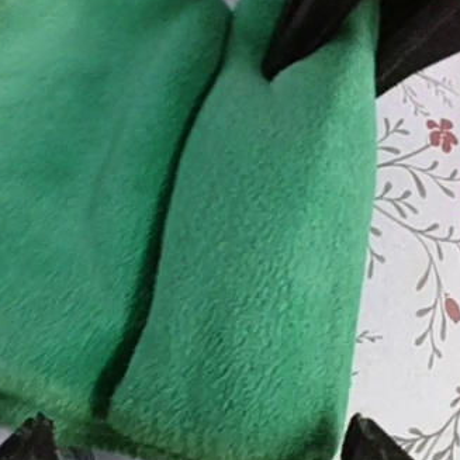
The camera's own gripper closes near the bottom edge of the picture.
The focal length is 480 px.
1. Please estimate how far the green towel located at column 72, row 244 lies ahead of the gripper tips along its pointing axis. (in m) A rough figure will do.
Roughly 0.05m.
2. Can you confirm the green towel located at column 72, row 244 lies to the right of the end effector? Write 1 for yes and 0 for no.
0
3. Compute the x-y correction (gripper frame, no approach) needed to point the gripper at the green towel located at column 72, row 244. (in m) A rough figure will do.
Left: 0.04m; up: 0.02m.
